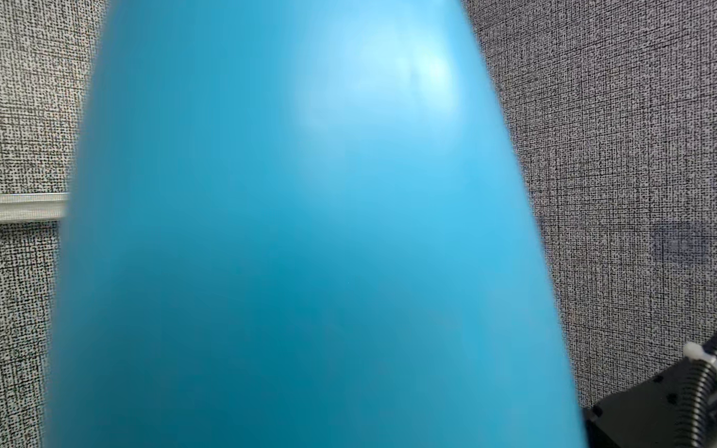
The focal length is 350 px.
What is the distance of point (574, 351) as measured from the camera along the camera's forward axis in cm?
70.5

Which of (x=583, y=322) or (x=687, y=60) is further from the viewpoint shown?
(x=583, y=322)

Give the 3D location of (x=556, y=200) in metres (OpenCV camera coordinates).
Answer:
(0.388, -0.044, 0.716)

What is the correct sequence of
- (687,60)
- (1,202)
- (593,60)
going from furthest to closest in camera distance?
(593,60) > (687,60) > (1,202)

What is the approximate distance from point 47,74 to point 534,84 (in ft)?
2.667

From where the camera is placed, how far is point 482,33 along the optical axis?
79.5 centimetres

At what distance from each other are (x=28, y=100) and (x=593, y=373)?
0.984 m

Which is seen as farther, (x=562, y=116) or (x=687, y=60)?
(x=562, y=116)

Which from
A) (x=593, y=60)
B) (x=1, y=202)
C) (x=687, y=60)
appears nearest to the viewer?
(x=1, y=202)

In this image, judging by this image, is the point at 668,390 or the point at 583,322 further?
the point at 583,322

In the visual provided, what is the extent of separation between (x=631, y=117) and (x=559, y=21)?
0.706 feet

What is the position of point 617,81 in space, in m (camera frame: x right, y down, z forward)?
(0.449, -0.233, 0.639)

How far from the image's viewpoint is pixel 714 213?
573 mm

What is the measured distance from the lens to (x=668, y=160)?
0.603 m

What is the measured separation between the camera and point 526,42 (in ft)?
2.406

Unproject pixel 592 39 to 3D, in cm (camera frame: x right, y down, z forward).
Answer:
(41.9, -31.1, 65.7)

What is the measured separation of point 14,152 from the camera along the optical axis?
1.310ft

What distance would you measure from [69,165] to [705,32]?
92.7 cm

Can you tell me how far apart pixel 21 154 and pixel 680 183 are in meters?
0.953

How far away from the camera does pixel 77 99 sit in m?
0.438

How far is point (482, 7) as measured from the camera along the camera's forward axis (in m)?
0.792

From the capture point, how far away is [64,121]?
16.89 inches
